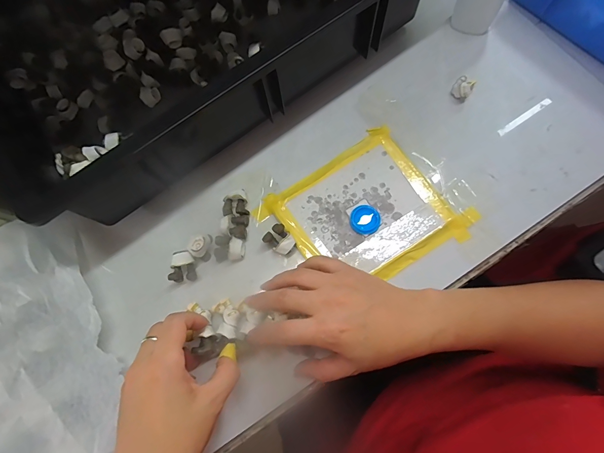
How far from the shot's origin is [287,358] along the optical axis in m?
0.30

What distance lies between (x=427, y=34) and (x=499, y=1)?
7.6 cm

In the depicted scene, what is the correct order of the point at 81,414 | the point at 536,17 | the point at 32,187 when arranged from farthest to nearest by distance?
the point at 536,17, the point at 32,187, the point at 81,414

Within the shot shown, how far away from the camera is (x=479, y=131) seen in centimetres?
35.8

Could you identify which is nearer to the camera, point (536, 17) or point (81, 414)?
point (81, 414)

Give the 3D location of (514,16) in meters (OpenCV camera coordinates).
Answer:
(0.251, -0.248, 0.391)

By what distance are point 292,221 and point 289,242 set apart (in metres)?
0.03

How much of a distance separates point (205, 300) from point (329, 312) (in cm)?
13.3

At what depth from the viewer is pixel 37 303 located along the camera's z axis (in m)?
0.30

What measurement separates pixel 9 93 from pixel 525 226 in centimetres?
54.9

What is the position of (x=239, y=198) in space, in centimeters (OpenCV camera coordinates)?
(-6.3, -2.9, 33.8)

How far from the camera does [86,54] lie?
374 mm

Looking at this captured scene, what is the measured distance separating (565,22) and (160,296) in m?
0.53

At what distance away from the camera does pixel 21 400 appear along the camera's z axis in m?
0.28

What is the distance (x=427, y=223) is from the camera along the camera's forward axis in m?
0.33

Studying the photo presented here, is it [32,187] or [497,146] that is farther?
[497,146]

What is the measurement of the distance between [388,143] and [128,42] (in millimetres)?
311

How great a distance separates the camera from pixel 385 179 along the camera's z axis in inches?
13.60

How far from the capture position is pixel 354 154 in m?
0.35

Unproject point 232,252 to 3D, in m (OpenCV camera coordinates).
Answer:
(-0.067, 0.025, 0.319)

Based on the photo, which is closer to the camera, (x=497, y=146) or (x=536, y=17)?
(x=497, y=146)

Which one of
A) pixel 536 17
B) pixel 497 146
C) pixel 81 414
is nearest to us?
pixel 81 414

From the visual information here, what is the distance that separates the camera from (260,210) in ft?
1.13
